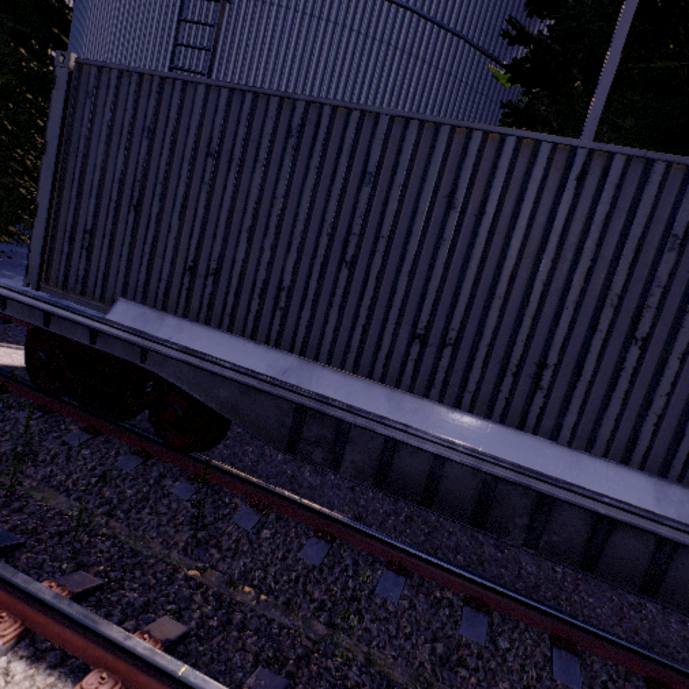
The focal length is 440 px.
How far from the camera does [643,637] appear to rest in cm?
405

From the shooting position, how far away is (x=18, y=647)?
2702mm

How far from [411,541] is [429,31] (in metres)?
11.2

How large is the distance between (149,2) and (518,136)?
11469mm

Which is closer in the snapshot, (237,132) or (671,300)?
(671,300)

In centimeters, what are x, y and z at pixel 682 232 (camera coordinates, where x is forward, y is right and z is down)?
(317, 257, -85)

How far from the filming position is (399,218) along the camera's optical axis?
12.8ft

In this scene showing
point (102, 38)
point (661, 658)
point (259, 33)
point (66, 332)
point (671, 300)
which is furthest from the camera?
point (102, 38)

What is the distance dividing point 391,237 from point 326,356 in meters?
1.27

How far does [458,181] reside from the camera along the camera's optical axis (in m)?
3.69

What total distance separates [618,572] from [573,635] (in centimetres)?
81

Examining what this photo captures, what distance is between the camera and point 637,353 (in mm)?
3320

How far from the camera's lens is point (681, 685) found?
11.3 ft

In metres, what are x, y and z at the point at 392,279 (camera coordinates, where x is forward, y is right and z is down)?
(3.97, 0.45, -0.59)

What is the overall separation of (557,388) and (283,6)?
1068 cm

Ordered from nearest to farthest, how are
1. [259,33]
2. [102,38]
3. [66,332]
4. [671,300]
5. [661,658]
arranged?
[671,300] < [661,658] < [66,332] < [259,33] < [102,38]

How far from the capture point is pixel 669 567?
3.28m

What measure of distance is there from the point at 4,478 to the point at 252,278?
10.2ft

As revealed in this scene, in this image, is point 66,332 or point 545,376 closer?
point 545,376

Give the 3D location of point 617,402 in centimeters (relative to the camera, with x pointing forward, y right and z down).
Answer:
(339, 220, 47)

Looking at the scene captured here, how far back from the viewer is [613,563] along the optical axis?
3.41 meters

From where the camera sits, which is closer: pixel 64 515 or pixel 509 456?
pixel 509 456

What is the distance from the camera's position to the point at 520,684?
3.31 m
